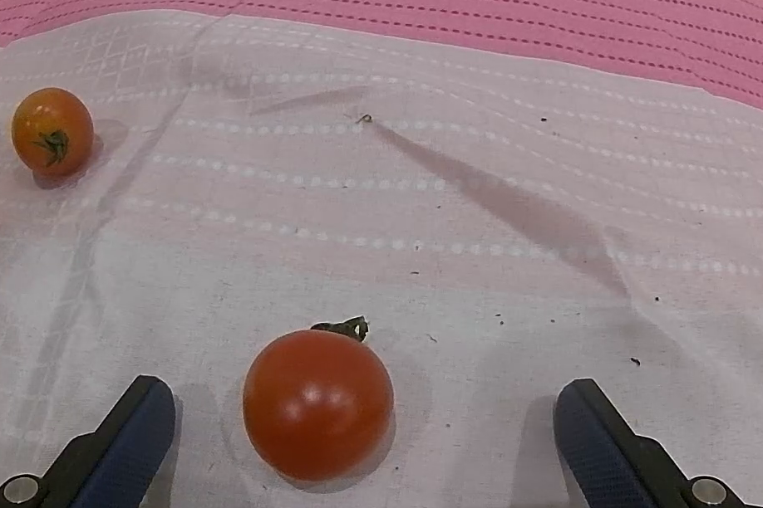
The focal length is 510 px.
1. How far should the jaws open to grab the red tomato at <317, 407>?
~2.9 cm
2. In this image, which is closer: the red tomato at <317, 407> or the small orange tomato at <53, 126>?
the red tomato
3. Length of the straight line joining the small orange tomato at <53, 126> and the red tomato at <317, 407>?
~12.7 cm
